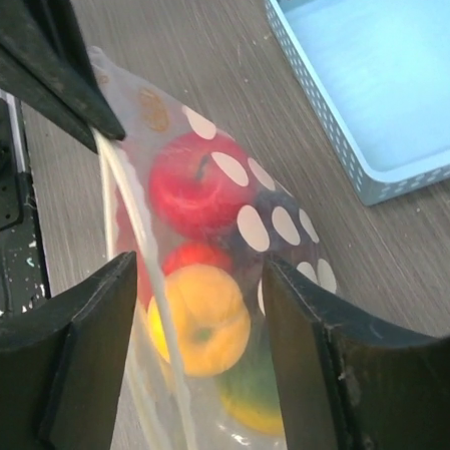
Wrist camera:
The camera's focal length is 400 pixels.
State the lateral offset of the light blue perforated basket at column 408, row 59 with respect to the gripper tips. In cm, please. Number only. Use signs: + is right.
21.9
Exercise: find the lateral displacement from the fingertips to the red apple at column 201, row 183. In cm, please. Number only. Use signs: + is right.
0.1
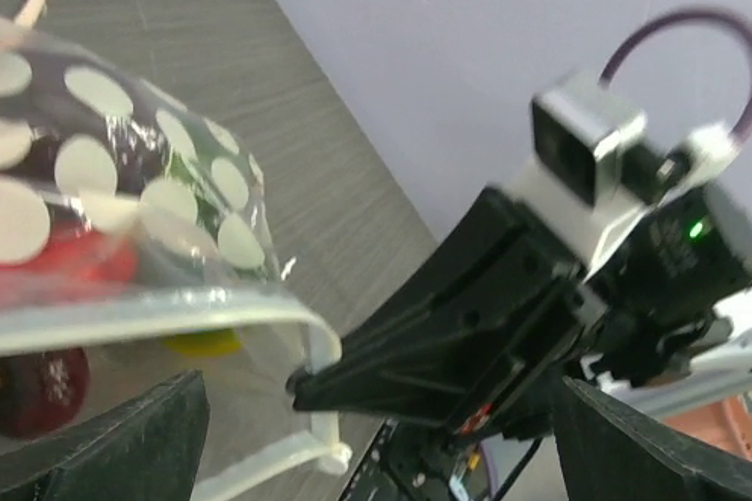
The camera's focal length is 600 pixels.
State the lateral offset of the red fruit at column 26, row 395 with respect to the gripper tips. In cm, please. Number only. Positive means right.
-15.4
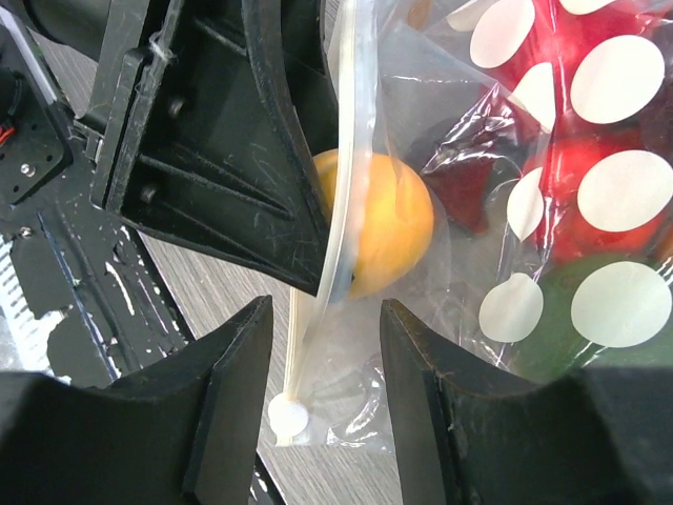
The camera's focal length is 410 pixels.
State the lateral offset of the orange fruit with respect to the gripper tips. In cm, please. Number only. Count right as positive.
2.4
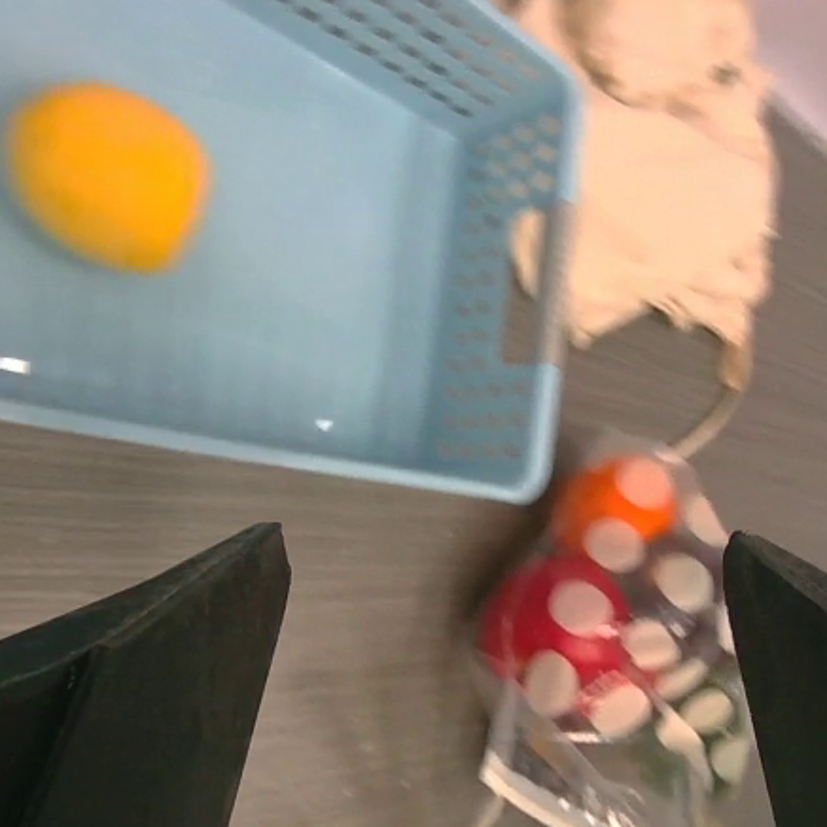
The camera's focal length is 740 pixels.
State the lateral offset of the orange fruit at column 108, row 175 with respect to the gripper tips. In cm, please. Number only. Count right as positive.
-12.9
